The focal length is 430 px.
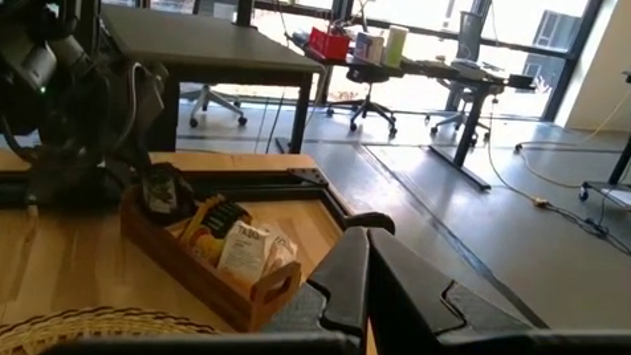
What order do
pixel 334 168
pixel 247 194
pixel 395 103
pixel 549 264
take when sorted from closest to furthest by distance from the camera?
pixel 247 194 → pixel 549 264 → pixel 334 168 → pixel 395 103

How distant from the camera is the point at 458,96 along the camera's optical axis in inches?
168.39

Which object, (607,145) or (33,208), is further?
(607,145)

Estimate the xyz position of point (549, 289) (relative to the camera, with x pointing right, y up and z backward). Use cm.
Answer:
(115.9, -55.5, -208.8)

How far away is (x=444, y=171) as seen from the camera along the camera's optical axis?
3.227 meters

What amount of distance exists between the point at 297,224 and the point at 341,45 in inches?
73.80

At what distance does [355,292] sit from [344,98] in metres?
3.954

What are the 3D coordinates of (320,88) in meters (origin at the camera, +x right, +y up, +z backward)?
(0.043, 0.773, -3.712)

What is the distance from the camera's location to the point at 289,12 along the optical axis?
3579mm

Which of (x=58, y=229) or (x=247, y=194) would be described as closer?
(x=58, y=229)

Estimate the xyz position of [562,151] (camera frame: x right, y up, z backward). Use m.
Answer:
(2.440, 0.255, -4.140)

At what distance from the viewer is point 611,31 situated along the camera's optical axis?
14.707ft

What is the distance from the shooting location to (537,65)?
4700 millimetres

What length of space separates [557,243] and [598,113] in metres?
3.238

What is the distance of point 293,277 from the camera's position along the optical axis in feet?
1.578

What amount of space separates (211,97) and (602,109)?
444.8cm

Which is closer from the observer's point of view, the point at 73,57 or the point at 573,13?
the point at 73,57

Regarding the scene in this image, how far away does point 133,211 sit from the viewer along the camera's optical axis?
54.4 centimetres

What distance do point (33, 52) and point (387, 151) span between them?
3.141 m

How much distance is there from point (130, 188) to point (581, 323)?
6.757ft

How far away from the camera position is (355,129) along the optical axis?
3.768 metres

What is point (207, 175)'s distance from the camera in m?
0.719

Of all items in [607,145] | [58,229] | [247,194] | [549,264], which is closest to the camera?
[58,229]
